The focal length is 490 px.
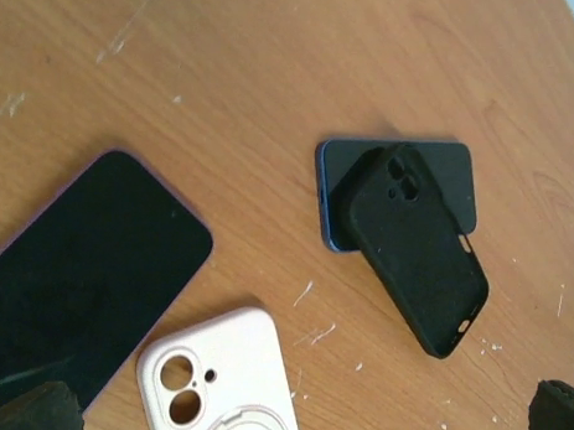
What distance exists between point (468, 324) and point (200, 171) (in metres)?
0.231

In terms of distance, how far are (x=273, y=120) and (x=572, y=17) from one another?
0.420m

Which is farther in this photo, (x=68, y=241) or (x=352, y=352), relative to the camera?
(x=352, y=352)

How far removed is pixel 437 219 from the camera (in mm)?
337

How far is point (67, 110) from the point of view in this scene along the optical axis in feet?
0.715

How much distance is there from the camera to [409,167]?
321 mm

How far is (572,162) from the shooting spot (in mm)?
496

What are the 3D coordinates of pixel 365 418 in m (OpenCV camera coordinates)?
(0.051, 0.132, 0.308)

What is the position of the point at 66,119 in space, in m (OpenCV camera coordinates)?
(-0.098, -0.042, 0.217)

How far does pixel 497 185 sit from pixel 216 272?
0.897 ft

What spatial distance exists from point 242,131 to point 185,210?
6.0cm

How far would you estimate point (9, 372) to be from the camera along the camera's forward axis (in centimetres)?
18.9

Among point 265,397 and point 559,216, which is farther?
point 559,216

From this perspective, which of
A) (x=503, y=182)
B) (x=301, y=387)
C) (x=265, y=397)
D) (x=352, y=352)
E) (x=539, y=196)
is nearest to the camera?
(x=265, y=397)

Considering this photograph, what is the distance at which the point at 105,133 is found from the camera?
8.94 inches

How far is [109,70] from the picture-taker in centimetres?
23.0

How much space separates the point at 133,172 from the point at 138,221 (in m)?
0.022

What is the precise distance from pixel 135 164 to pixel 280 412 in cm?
15.0

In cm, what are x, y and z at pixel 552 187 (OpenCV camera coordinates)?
(26.0, -2.7, 46.8)

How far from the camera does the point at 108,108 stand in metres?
0.228

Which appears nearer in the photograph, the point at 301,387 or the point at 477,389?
the point at 301,387

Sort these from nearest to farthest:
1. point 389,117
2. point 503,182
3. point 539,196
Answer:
point 389,117 < point 503,182 < point 539,196

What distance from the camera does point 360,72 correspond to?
0.325 meters
